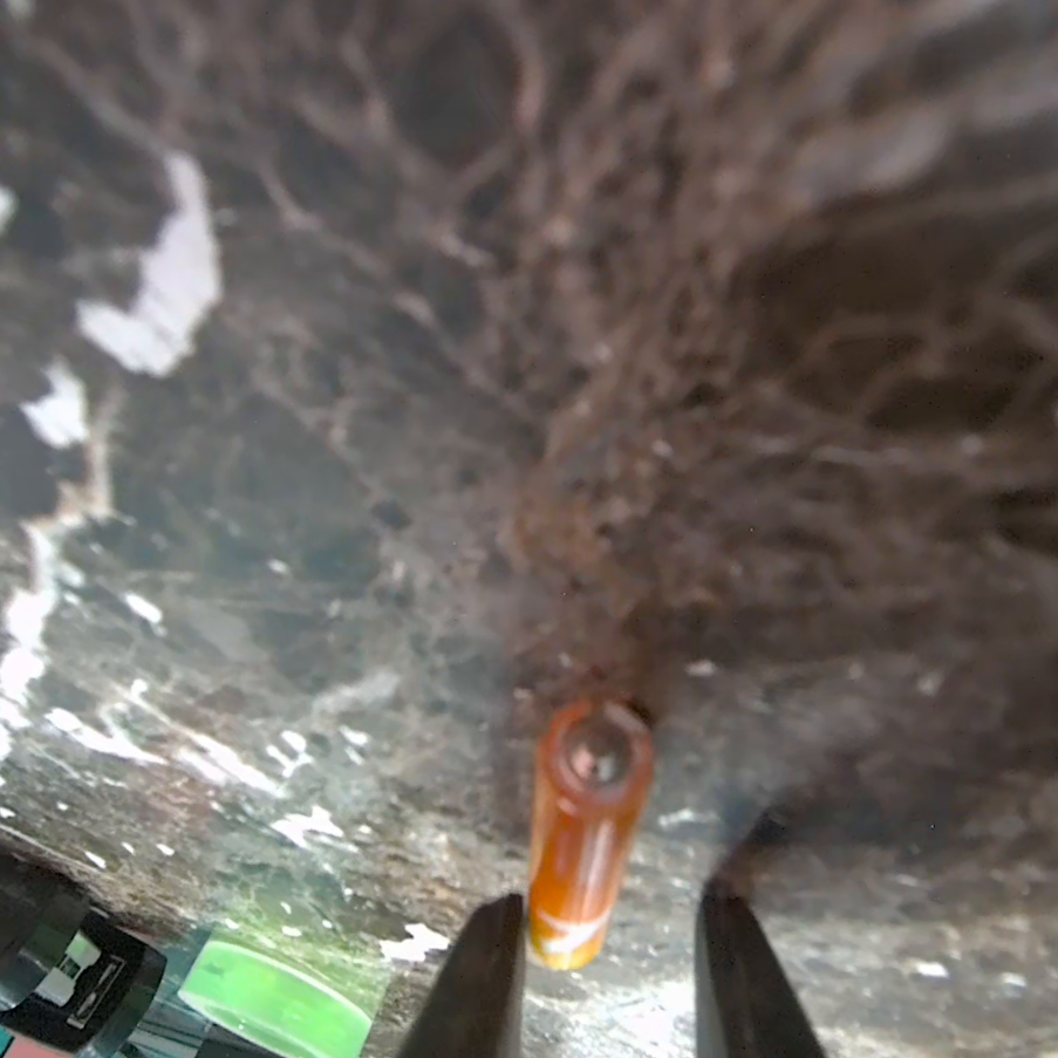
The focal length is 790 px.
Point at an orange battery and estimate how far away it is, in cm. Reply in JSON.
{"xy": [596, 752], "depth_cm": 7.1}
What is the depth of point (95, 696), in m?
0.11
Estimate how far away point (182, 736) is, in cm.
11.3
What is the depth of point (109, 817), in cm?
15.8
